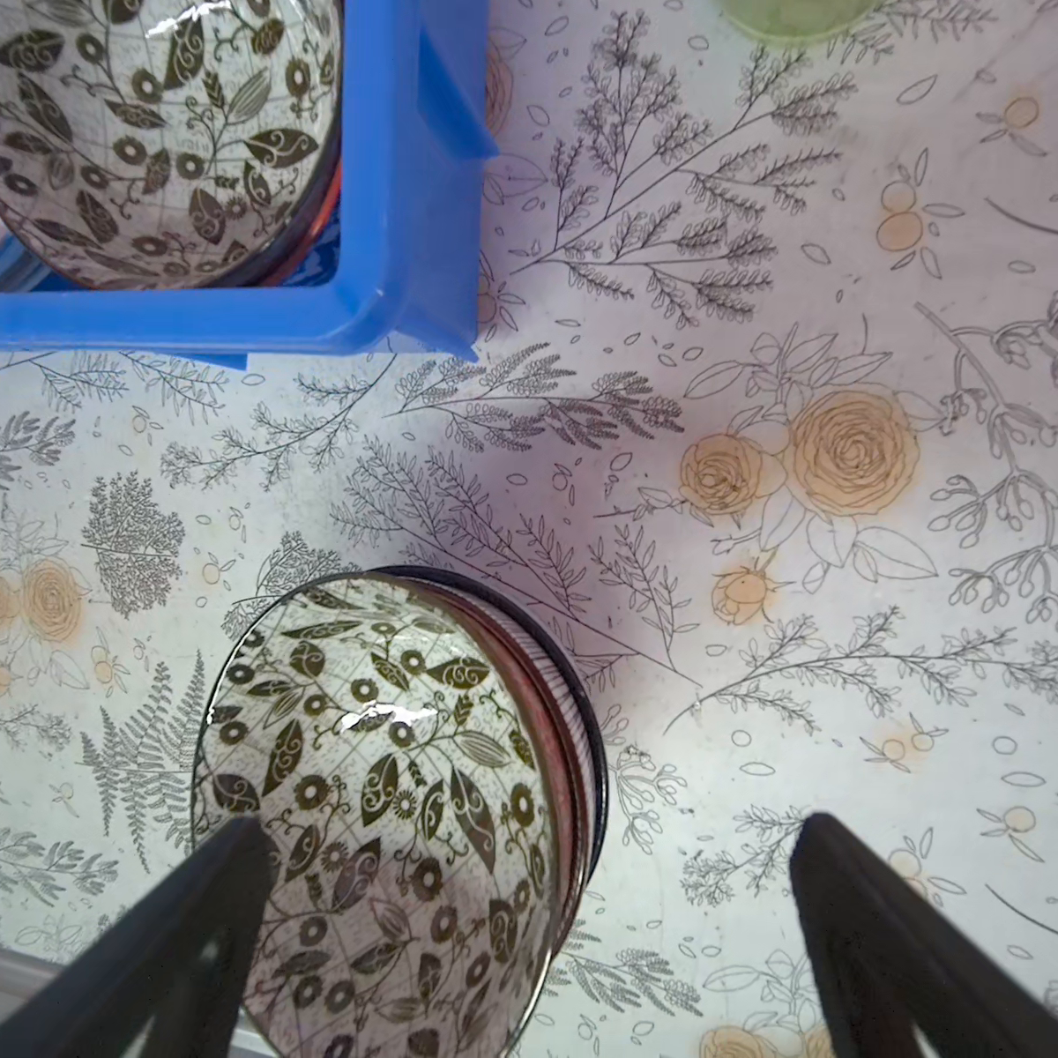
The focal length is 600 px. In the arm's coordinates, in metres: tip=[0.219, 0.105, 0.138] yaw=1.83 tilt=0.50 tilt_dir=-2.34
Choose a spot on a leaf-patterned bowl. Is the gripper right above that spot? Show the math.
Leaf-patterned bowl: pixel (149, 119)
Spot straight below the gripper: (621, 646)
Error right in the image ≈ -0.156 m
Error up in the image ≈ 0.173 m
Image right, in the arm's axes = (cos(yaw), sin(yaw)) = (cos(1.83), sin(1.83)) = (-0.256, 0.967)
Image up, in the arm's axes = (-sin(yaw), cos(yaw)) = (-0.967, -0.256)
Move = error right * image right + error up * image up = -0.156 * (-0.256, 0.967) + 0.173 * (-0.967, -0.256) = (-0.127, -0.195) m
Goal = tip + move = (0.219, 0.105) + (-0.127, -0.195) = (0.092, -0.090) m
Length of the move = sqrt((-0.127)^2 + (-0.195)^2) = 0.233 m
Lined up (within 0.02 m)? 0.233 >= 0.02, so no
